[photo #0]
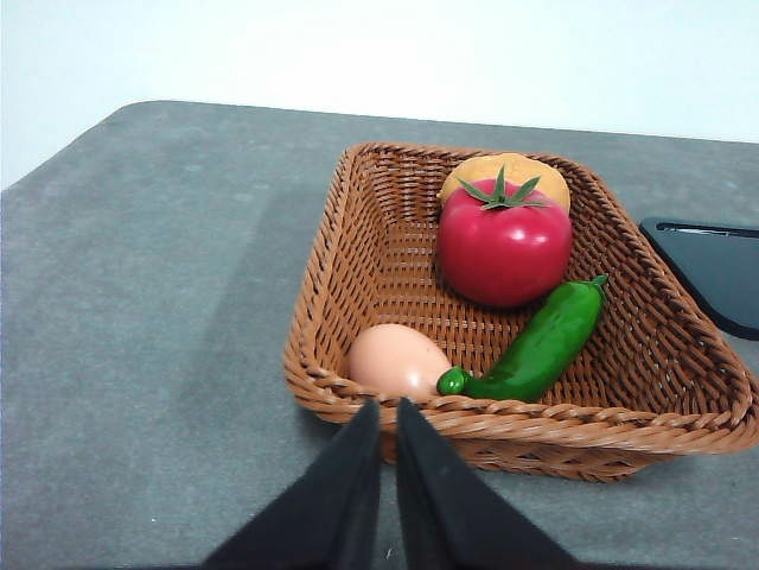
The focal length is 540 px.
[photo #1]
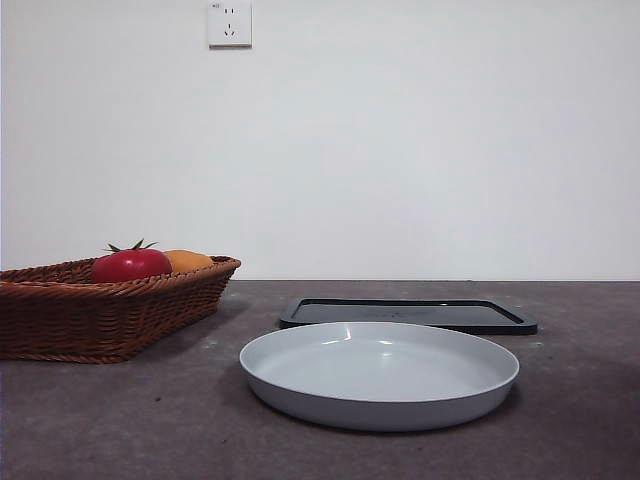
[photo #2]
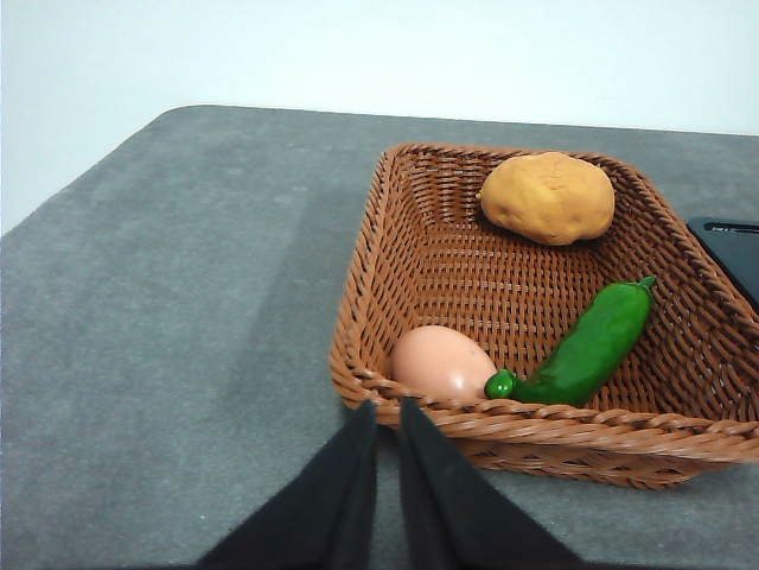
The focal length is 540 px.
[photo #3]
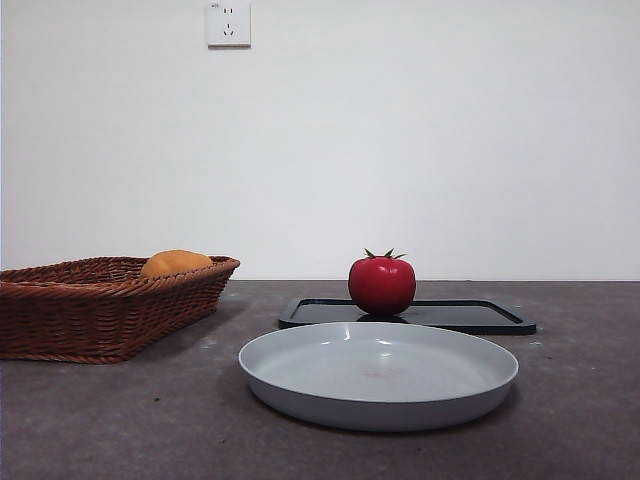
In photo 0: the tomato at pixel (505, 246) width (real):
0.08 m
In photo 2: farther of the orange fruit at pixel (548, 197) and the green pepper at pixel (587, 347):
The orange fruit
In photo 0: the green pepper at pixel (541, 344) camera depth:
0.28 m
